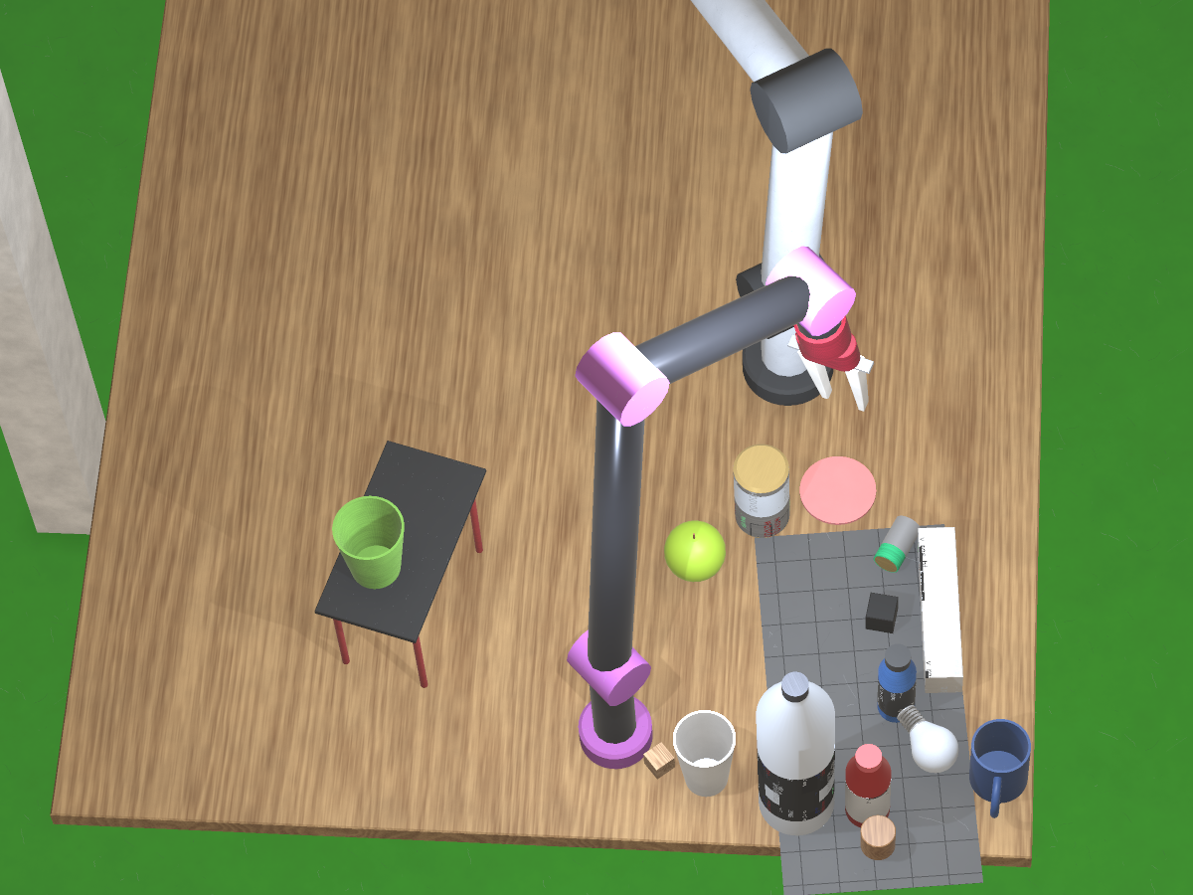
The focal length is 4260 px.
<question>Estimate the camera's range to the cube near x=659, y=760. Use meters. Reply in plain English.</question>
<answer>Estimated at 4.95 metres.</answer>
<question>I want to know how far the cup near x=370, y=540 is from the camera. Use meters. Reply in plain English.</question>
<answer>4.92 metres, roughly.</answer>
<question>Who's closer to the camera, the spot at x=623, y=17 or the spot at x=754, y=30? Reply in plain English.</question>
<answer>I'd say the spot at x=754, y=30.</answer>
<question>Let me know the depth of the bottle near x=795, y=756. Use meters. Reply in plain English.</question>
<answer>About 4.73 metres.</answer>
